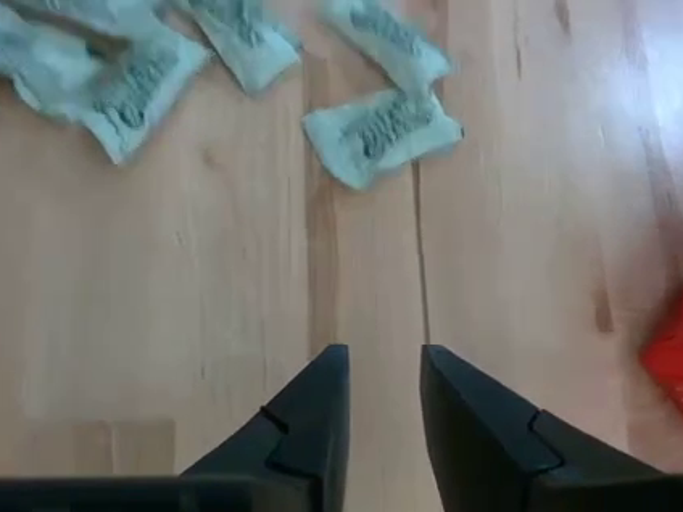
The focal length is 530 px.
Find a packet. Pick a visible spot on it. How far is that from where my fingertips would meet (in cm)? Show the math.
Where the fingertips would meet: at (397, 374), depth ≈ 10.9 cm
Packet: at (369, 134), depth ≈ 19.9 cm
Forward = object depth - fingertip depth = 19.9 - 10.9 = 9.0 cm
Right of the fingertips ≈ -0.2 cm
Down from the fingertips ≈ -7.6 cm
Total distance = √(forward² + right² + down²) = √(9.0² + (-0.2)² + (-7.6)²) = 11.8 cm
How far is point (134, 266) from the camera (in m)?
0.169
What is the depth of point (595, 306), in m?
0.218
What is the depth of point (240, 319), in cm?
17.5
